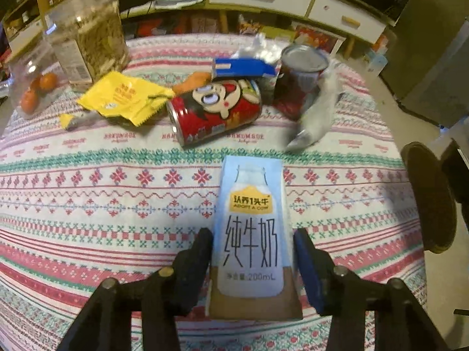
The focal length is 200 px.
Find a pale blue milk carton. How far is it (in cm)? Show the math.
Pixel: (253, 226)
Edge pixels: (213, 237), (292, 239)
Span in pixels = sqrt((292 - 213)^2 + (239 - 237)^2) = 79 px
Actual span: about 4.2 cm
Depth = focal length * actual span / span in pixels = 200 * 4.2 / 79 = 10.6 cm
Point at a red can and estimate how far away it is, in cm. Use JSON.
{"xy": [215, 112], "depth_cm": 16.5}
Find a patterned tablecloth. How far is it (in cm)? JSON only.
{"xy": [98, 207], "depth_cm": 14.4}
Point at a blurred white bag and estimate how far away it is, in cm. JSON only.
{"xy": [314, 112], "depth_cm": 16.1}
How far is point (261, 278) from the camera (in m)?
0.088
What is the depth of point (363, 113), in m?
0.276
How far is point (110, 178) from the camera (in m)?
0.157
